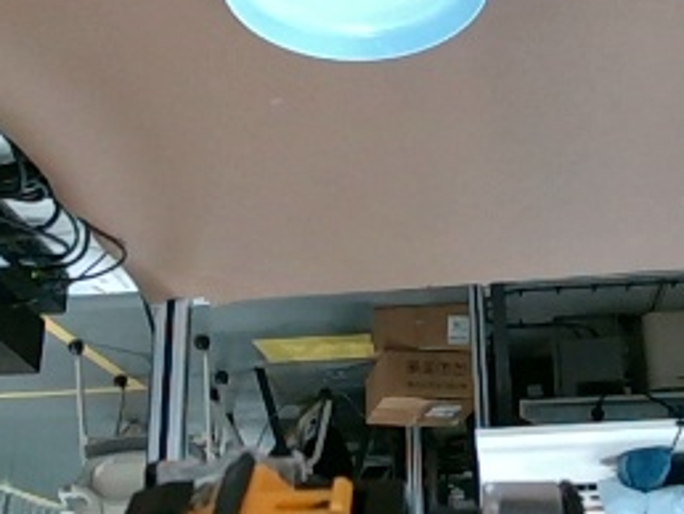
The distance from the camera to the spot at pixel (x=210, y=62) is 83 centimetres.
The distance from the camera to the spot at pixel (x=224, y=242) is 118 centimetres.
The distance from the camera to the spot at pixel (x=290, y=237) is 117 centimetres.
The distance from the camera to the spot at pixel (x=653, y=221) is 112 centimetres.
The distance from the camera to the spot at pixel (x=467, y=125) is 93 centimetres.
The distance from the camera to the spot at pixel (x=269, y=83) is 86 centimetres.
